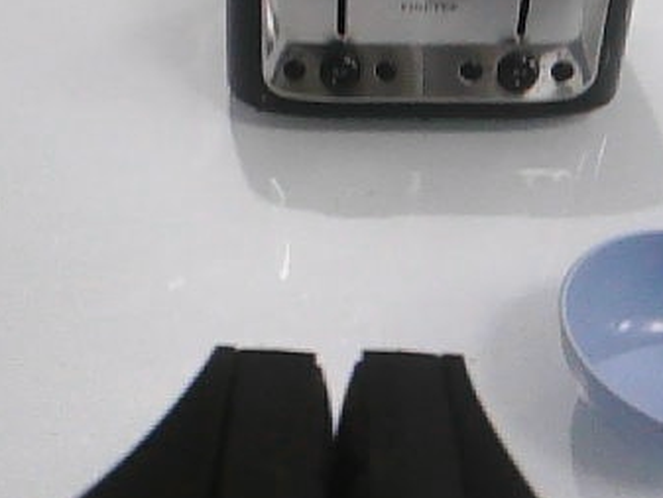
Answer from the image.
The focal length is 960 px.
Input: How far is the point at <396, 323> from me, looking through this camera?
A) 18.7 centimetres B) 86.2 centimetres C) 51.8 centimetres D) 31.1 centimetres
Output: C)
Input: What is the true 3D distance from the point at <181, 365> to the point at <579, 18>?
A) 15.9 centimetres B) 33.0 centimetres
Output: B)
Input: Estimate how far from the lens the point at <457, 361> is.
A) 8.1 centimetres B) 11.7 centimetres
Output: B)
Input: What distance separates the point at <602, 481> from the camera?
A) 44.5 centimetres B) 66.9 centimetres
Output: A)
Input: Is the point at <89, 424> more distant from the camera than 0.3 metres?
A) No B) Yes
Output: B)
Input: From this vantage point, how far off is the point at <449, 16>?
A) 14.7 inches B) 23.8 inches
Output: B)
